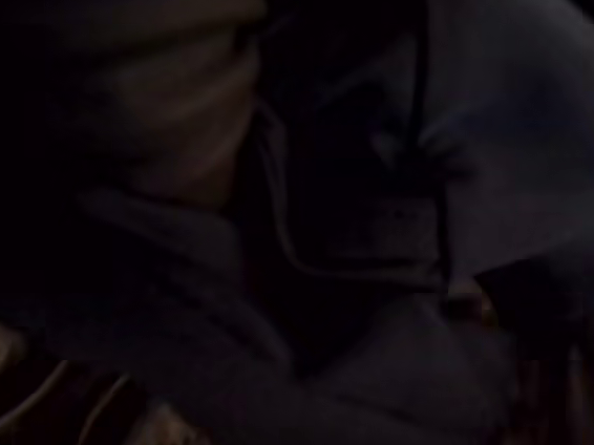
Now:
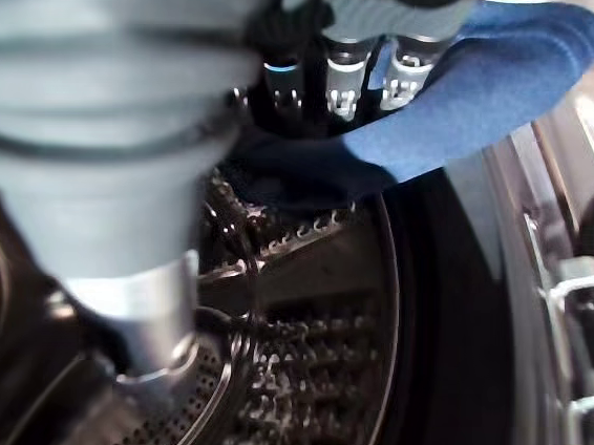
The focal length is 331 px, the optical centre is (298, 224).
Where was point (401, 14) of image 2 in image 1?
moved
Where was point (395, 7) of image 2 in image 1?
moved
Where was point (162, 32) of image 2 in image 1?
moved
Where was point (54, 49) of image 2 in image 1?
moved
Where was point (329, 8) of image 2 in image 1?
moved
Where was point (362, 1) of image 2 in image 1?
moved
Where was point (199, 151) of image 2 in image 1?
moved
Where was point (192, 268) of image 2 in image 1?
moved
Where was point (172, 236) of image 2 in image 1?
moved
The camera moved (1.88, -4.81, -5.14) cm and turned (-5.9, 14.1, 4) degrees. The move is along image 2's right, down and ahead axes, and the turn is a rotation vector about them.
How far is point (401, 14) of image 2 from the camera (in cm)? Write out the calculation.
Same point in image 1: it moved, so can't triangulate
Depth by eye: about 7.9 cm
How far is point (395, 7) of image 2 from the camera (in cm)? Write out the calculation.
Same point in image 1: it moved, so can't triangulate
Depth by eye: about 7.7 cm
